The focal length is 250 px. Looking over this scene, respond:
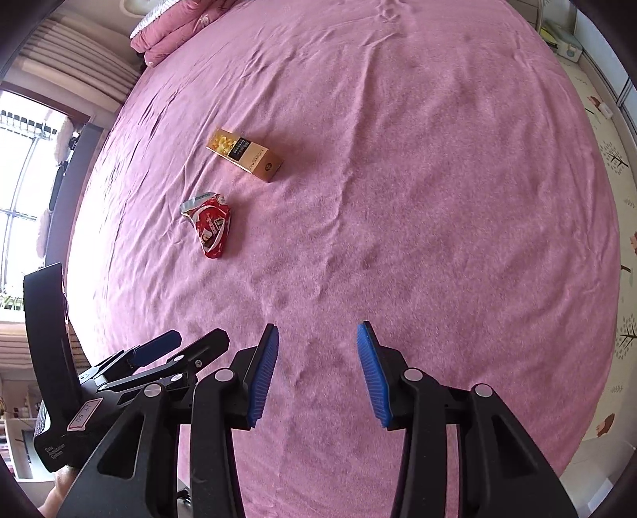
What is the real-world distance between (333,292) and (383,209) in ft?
0.31

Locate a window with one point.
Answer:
(24,191)

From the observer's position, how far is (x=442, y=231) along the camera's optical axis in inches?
8.04

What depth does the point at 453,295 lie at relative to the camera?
0.639 feet

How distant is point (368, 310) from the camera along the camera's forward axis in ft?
0.73

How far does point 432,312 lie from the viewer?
0.20m

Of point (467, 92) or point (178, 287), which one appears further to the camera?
point (178, 287)

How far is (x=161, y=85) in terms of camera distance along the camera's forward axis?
64.4 cm

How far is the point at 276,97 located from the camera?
0.31 metres

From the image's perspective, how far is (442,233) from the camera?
8.03 inches

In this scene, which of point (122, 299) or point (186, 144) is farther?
point (122, 299)

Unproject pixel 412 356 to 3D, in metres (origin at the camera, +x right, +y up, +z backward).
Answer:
(0.088, -0.082, -0.203)

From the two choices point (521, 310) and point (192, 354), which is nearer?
point (192, 354)

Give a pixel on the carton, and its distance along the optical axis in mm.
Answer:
(245,157), 272 mm

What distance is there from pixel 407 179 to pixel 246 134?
254 mm

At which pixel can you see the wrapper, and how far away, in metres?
(210, 228), 0.299 metres

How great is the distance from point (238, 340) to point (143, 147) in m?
0.66

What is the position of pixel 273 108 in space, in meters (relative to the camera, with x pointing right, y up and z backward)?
(-0.066, 0.241, -0.311)

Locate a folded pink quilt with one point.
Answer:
(183, 30)

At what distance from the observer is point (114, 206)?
0.55 meters

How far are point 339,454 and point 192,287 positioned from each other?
0.970ft
